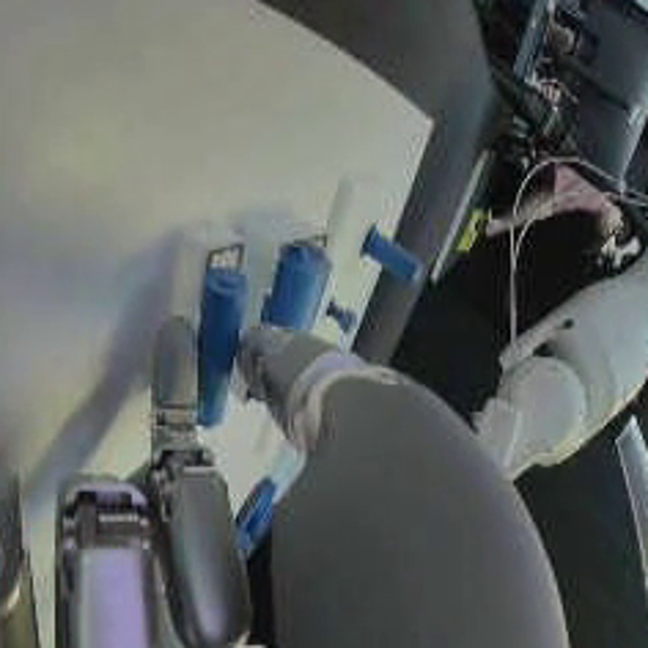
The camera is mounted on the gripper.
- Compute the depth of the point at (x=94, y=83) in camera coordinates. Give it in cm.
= 7.2
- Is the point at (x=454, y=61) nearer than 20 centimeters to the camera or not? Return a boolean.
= false
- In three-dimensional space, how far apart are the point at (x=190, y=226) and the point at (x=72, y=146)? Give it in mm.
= 51
